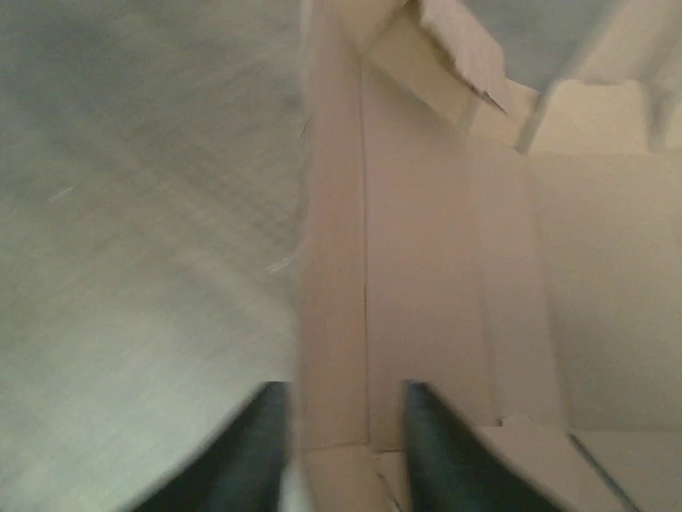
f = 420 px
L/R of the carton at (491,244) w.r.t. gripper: right
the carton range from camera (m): 0.261
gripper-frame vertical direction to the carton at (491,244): down
